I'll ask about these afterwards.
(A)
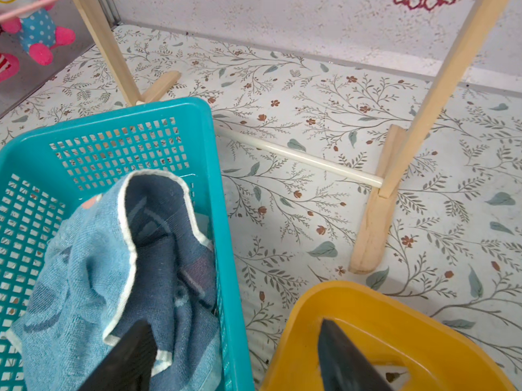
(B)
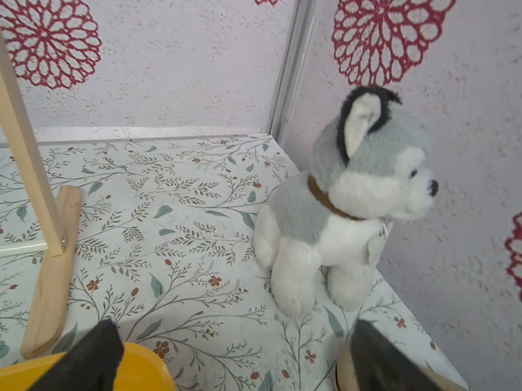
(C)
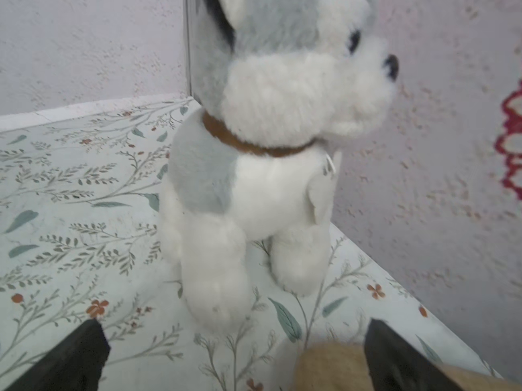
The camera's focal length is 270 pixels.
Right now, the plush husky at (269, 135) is 85 millimeters from the gripper tips.
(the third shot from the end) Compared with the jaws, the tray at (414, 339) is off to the right.
